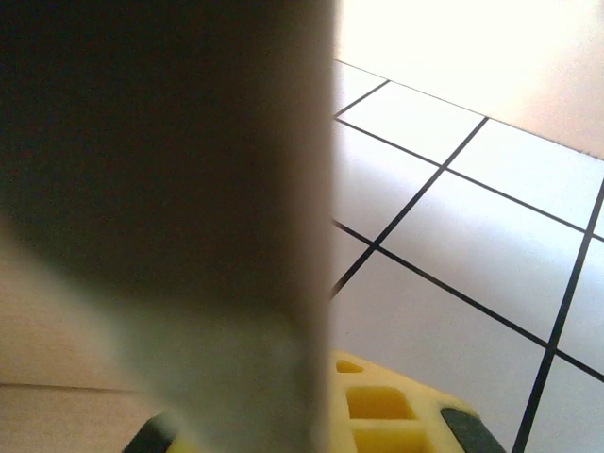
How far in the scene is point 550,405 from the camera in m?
0.160

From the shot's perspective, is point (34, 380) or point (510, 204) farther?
point (510, 204)

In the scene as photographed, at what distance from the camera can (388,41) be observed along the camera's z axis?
348 millimetres

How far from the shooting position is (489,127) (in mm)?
316

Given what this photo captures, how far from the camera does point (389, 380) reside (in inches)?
2.83

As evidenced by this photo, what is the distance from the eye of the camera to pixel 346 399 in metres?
0.066

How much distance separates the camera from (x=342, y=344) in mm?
174

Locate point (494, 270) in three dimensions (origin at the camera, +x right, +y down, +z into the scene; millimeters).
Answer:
(109, 23, 210)

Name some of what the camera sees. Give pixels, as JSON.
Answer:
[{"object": "blurred cardboard panel", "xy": [189, 236]}]

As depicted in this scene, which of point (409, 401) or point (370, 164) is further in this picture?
point (370, 164)

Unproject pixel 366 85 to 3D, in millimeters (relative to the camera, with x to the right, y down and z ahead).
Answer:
(62, -139, 356)

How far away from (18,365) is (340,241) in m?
0.161

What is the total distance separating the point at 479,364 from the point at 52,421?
18.2 centimetres

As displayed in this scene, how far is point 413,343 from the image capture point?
17.7 centimetres

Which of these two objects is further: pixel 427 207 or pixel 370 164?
pixel 370 164

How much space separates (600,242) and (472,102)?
0.530ft

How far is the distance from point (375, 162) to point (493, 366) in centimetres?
15.6

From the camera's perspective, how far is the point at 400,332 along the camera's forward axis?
0.180m
